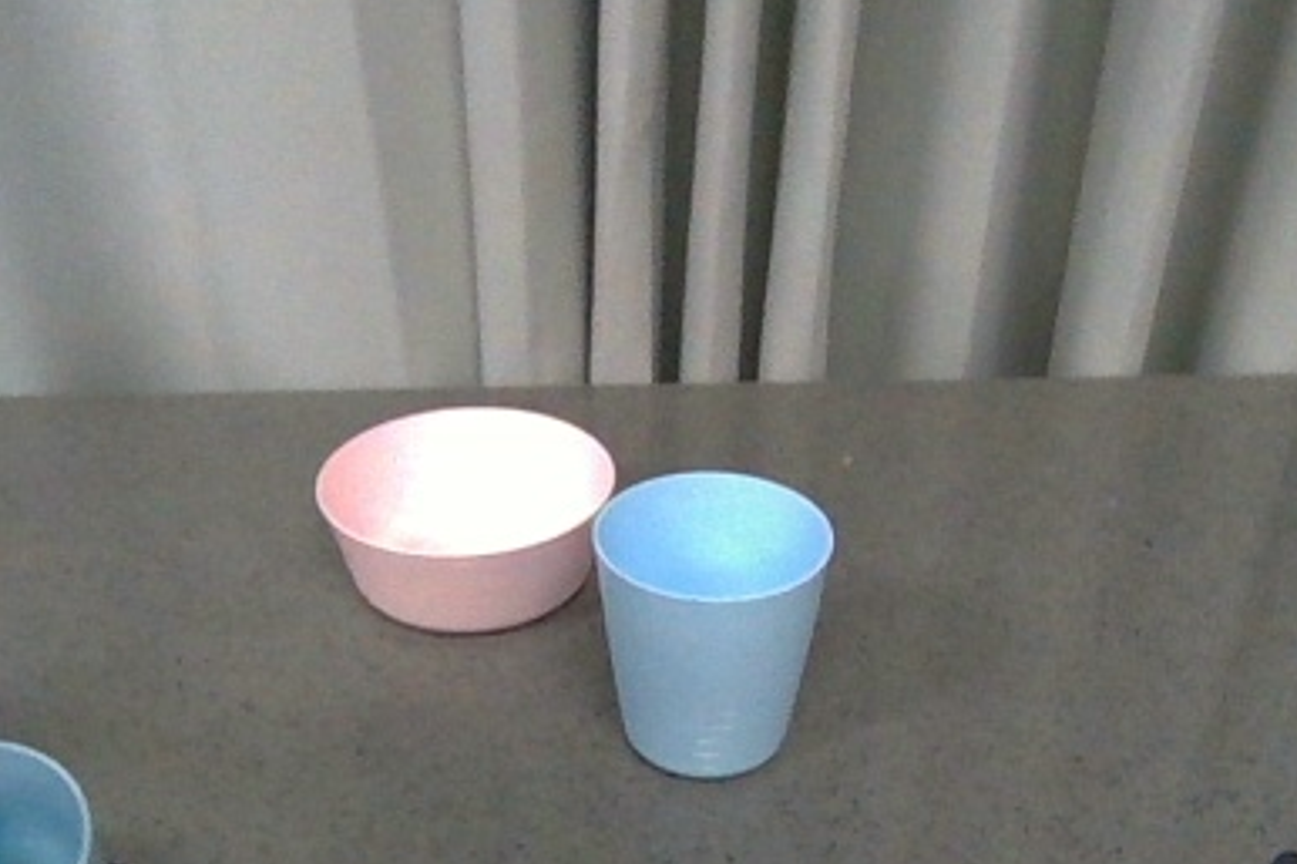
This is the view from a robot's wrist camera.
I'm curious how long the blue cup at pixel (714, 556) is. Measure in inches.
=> 4.1 in
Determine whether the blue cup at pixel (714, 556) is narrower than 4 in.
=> yes
